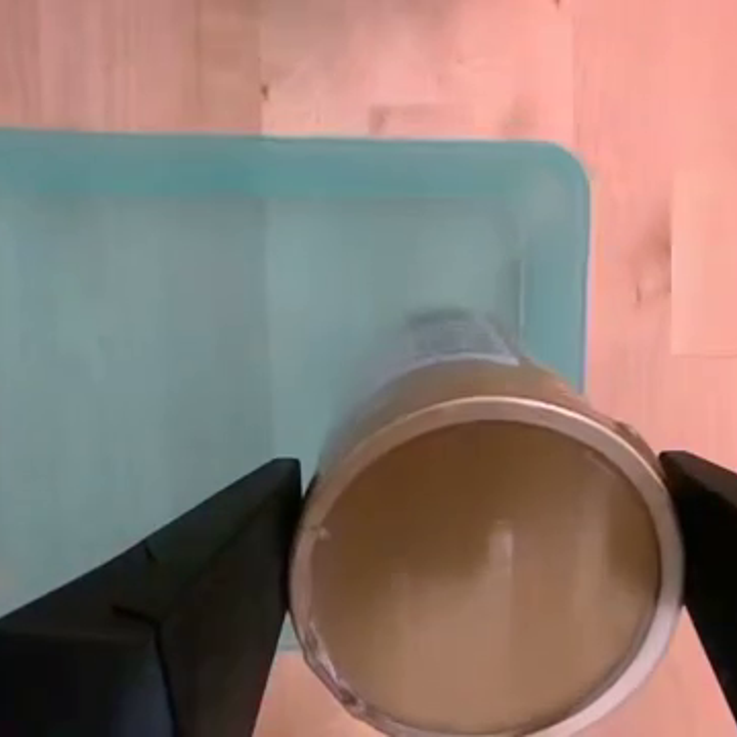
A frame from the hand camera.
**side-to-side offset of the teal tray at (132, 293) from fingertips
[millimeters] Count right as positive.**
-132

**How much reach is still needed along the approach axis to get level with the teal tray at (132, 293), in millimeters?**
184

